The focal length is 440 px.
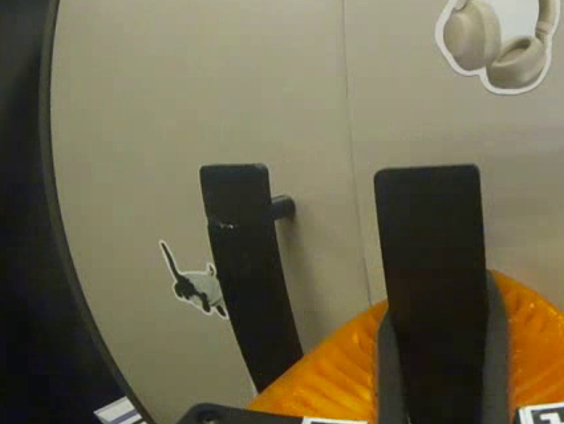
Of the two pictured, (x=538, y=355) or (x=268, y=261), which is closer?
(x=538, y=355)

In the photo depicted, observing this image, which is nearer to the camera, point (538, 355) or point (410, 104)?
point (538, 355)

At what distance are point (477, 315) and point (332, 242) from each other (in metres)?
0.076

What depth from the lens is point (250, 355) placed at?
0.175 metres

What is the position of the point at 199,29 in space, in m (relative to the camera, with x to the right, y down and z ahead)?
(-0.047, -0.097, 0.193)

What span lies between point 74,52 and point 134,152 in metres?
0.106

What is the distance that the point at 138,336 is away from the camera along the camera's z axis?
11.46 inches

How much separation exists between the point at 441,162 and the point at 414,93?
3.0 centimetres

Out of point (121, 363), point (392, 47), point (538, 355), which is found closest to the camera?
point (538, 355)

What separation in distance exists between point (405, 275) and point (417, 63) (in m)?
0.085

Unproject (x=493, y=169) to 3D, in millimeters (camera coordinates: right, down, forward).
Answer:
(72, -15, 131)

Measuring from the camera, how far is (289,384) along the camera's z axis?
10.1 cm

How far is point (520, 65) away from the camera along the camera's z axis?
11.7 centimetres

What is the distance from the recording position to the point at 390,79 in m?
0.144

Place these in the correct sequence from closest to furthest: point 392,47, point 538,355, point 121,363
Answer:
point 538,355 → point 392,47 → point 121,363

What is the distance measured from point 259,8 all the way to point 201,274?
6.01 inches

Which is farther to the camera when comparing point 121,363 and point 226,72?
point 121,363

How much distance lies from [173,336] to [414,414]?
7.27 inches

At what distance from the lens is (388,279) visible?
0.118 metres

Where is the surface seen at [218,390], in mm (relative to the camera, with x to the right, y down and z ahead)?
(-52, 132, 258)

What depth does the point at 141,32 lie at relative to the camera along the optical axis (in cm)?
21.7

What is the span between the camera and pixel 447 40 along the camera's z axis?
0.129 meters

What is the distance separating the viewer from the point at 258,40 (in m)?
0.175
